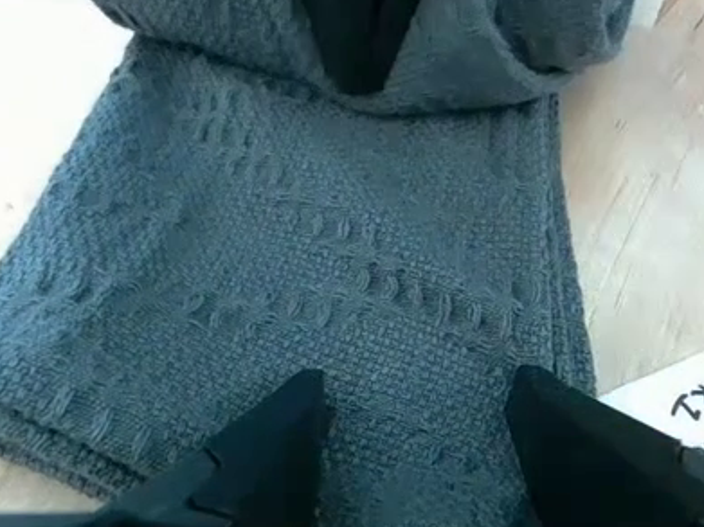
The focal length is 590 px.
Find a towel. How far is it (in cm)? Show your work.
Location: (333, 283)
Edges: (15, 242), (580, 306)
Apparent span = sqrt((580 - 15)^2 + (306 - 242)^2) = 569 px
Real span: about 12.7 cm
Distance = focal length * real span / apparent span = 590 * 12.7 / 569 = 13.2 cm
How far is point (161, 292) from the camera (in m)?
0.13
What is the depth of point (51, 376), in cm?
11.2
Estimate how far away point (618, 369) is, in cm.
13.2
